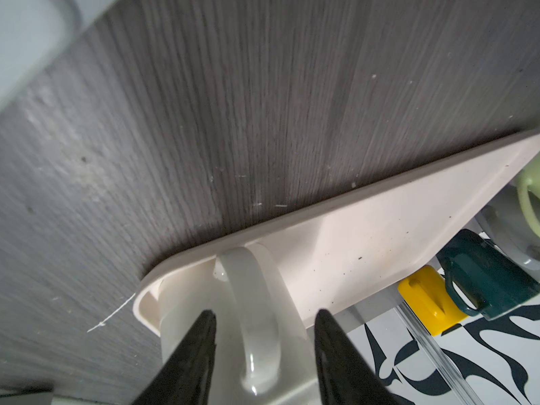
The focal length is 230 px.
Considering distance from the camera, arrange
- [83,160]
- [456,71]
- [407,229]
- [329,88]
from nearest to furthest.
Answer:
[83,160] → [329,88] → [456,71] → [407,229]

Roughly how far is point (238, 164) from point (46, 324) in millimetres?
142

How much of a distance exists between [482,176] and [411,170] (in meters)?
0.152

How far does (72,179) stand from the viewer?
0.268 ft

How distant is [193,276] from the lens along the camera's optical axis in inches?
5.10

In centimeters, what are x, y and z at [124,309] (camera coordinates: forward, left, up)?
(15.1, 9.7, -6.7)

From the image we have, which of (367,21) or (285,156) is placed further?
(285,156)

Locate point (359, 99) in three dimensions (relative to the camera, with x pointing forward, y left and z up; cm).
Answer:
(11.3, -4.4, 4.8)

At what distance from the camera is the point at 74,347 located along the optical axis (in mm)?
156

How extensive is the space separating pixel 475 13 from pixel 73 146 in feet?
0.589

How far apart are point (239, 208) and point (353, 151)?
0.075 m

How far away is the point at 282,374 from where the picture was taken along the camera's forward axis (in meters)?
0.102

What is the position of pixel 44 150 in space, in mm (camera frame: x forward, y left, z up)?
(72, 74, 16)

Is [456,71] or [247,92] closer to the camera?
[247,92]

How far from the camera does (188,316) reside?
12.0cm

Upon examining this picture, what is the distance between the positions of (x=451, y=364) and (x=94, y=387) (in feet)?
3.112

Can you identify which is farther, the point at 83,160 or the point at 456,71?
the point at 456,71

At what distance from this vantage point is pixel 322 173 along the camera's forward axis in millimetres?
140

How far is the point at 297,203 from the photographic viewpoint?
0.492ft

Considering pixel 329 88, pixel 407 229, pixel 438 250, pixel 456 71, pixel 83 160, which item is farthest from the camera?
pixel 438 250

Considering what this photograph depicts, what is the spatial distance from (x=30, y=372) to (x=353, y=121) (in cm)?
26.0

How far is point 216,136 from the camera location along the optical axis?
0.095 meters

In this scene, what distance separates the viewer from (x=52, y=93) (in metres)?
0.063
